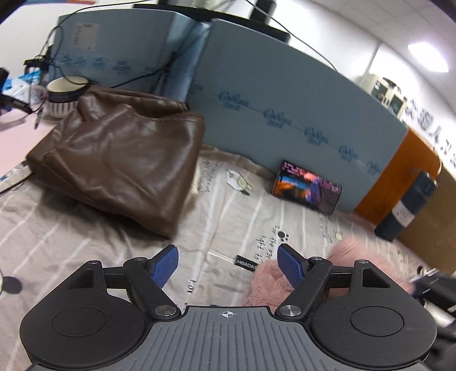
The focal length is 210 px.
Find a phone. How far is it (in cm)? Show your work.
Location: (298, 184)
Edges: (301, 204), (313, 173)
Apparent size = √((313 − 301)² + (204 − 173)²) = 33 px
Real size ≈ 6.9 cm
Depth = focal length × real size / apparent size = 210 × 6.9 / 33 = 43.9 cm
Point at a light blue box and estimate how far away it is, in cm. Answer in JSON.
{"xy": [271, 104], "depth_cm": 35.2}
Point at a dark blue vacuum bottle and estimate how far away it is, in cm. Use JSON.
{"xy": [396, 222], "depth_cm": 41.8}
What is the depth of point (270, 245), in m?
0.30
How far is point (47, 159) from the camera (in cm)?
16.9
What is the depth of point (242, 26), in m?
0.27
